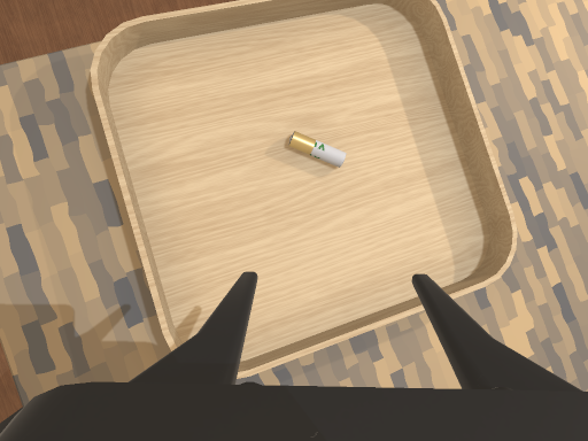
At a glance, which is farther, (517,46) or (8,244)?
(517,46)

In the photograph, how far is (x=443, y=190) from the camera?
0.378 meters

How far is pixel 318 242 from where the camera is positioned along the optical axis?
0.349 meters

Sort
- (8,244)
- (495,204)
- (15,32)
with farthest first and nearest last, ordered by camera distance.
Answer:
(15,32) → (495,204) → (8,244)

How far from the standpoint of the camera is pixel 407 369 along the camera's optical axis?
1.161ft

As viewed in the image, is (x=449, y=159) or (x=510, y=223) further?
(x=449, y=159)

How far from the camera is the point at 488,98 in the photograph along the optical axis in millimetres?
403

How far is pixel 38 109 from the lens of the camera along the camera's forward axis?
12.61 inches

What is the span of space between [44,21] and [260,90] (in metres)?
1.245

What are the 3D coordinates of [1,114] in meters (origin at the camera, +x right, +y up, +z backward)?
(-0.233, 0.085, -0.315)

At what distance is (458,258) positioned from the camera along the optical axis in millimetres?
373

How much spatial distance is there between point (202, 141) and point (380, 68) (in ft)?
0.606

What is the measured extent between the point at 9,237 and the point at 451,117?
1.314 feet

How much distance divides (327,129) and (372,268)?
0.133m

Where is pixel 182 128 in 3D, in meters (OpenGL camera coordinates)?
(-0.096, 0.079, -0.338)

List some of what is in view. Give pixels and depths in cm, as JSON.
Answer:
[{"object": "battery", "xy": [317, 149], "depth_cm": 34.4}, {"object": "tray", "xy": [281, 203], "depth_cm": 34.6}]

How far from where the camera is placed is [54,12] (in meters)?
1.231

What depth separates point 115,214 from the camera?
0.322 meters
